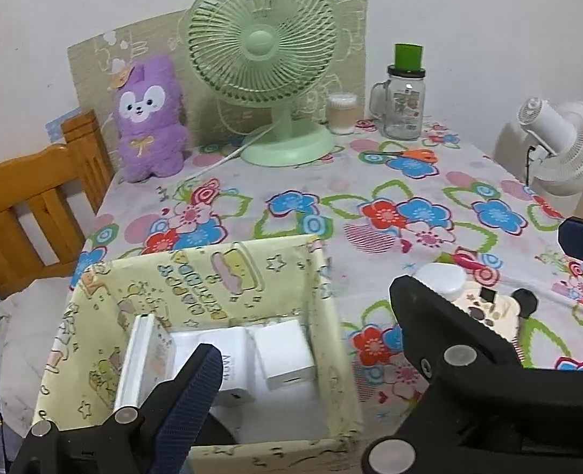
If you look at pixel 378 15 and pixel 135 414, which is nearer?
pixel 135 414

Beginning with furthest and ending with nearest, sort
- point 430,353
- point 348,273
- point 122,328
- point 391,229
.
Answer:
point 391,229, point 348,273, point 122,328, point 430,353

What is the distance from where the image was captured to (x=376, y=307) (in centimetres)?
30.1

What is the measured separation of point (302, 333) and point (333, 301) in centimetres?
7.2

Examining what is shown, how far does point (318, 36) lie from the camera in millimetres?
389

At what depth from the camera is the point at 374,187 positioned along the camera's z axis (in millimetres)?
465

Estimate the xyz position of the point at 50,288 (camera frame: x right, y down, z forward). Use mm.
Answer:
(-424, 79, 460)

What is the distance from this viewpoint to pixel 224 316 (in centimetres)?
27.0

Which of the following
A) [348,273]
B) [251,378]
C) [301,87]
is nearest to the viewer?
[251,378]

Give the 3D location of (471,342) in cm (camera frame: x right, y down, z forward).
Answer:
(4.1, 2.4, 6.5)

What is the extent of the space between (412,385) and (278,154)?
0.418 meters

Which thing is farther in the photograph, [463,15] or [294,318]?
[463,15]

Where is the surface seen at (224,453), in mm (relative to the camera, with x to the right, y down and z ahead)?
(-33, 96, 124)

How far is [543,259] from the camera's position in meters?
0.319

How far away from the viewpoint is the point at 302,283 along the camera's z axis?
25.6 centimetres

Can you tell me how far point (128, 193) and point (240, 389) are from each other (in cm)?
44.9

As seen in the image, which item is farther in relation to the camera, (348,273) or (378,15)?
(378,15)

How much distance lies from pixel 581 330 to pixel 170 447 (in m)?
0.372

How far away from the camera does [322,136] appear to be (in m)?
0.578

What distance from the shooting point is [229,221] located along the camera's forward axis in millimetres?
428

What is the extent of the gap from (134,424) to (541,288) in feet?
1.228

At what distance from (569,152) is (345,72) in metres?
0.600

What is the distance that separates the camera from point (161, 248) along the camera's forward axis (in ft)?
1.328
